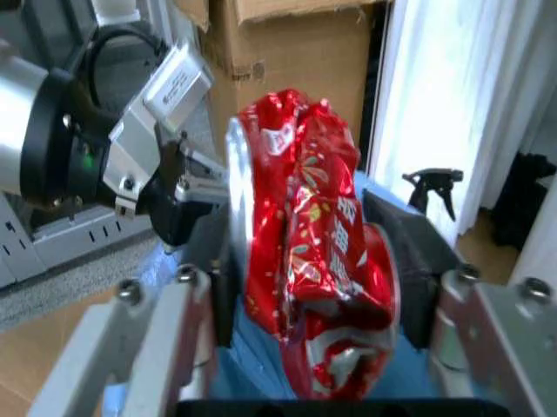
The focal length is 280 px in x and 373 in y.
How far away from the viewer does point column 545, row 164 sit?
A: 1419 millimetres B: 708 millimetres
Answer: B: 708 millimetres
What's the range from the camera to point column 505, row 249?
A: 1233 millimetres B: 654 millimetres
Answer: B: 654 millimetres
Estimate how far from the lens point column 537, row 64 is.
A: 1158 millimetres B: 554 millimetres C: 265 millimetres D: 2421 millimetres
Answer: B: 554 millimetres
What distance is there between point column 511, row 168 and point column 545, row 164?
A: 47 millimetres B: 78 millimetres
Answer: B: 78 millimetres
